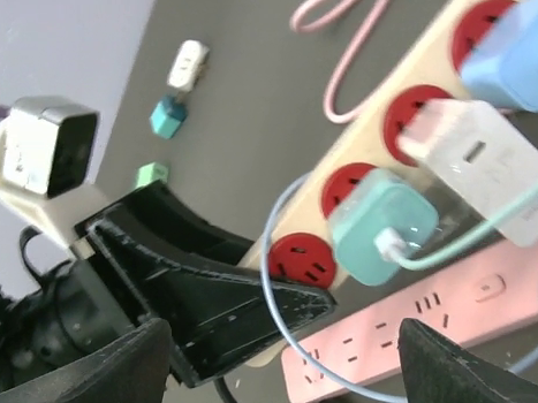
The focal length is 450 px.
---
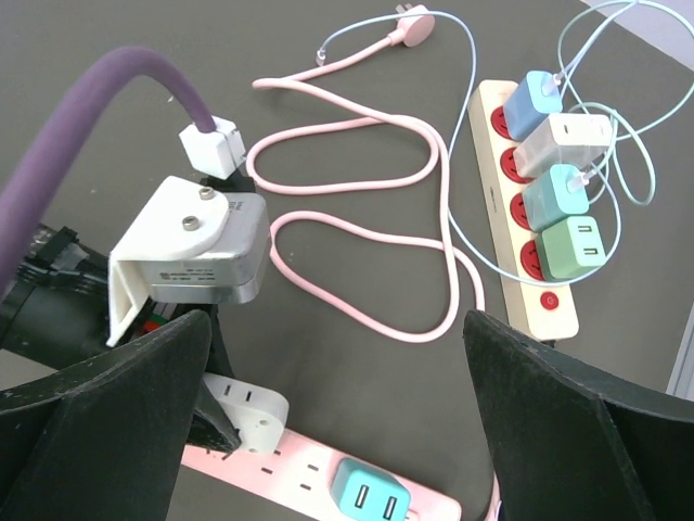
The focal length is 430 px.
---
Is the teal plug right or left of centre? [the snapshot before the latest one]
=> right
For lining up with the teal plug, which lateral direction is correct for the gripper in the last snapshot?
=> right
